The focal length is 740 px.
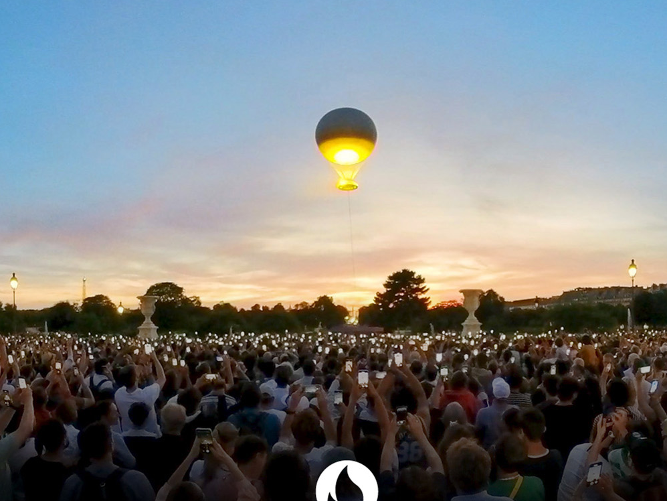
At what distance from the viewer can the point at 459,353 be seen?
55.1 ft

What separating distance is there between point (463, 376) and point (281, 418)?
2360 mm

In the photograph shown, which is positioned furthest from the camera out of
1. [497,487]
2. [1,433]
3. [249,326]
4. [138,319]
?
[138,319]

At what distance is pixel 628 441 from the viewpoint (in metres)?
5.09

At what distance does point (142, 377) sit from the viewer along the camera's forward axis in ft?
35.2

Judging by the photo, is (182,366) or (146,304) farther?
(146,304)

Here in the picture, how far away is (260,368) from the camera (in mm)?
11039

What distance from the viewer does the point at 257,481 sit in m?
4.63

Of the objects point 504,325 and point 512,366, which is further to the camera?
point 504,325

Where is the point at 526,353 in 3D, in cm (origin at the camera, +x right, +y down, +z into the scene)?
(432, 231, 1635)

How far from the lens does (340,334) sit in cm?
3786

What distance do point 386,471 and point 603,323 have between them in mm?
58270

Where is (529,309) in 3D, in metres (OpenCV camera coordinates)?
(18.93, 5.73, 70.83)

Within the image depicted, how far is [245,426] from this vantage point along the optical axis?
6696mm

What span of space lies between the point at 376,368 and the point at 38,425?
574 cm

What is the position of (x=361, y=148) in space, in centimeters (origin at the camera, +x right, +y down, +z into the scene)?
(53, -189, 1380)

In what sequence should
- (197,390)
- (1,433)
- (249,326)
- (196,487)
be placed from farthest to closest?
(249,326), (197,390), (1,433), (196,487)

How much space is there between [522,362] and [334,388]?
589 cm

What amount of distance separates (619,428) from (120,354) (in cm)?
1334

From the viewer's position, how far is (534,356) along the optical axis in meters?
16.0

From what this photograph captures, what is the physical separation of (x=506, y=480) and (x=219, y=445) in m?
1.79

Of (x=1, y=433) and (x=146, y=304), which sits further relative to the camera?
(x=146, y=304)

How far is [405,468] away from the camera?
15.4 ft
